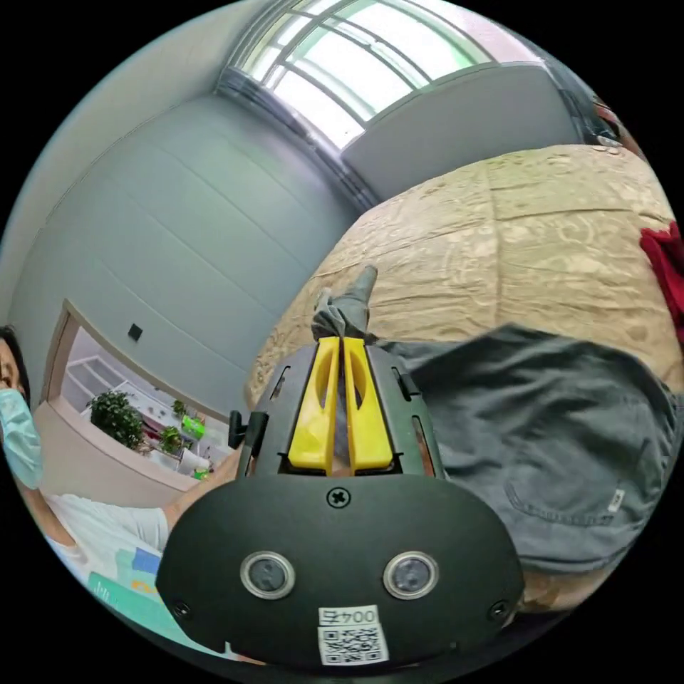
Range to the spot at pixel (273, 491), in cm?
Roughly 4.6 centimetres from the viewpoint.

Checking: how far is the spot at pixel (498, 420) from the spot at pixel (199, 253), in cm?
Somewhere around 194.8 centimetres.

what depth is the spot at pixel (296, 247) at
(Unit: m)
That's 1.772 metres.

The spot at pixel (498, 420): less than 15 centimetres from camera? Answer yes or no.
No.

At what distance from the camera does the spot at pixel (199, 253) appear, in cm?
Estimated at 126.2 centimetres.

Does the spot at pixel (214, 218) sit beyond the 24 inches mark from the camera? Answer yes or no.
Yes.

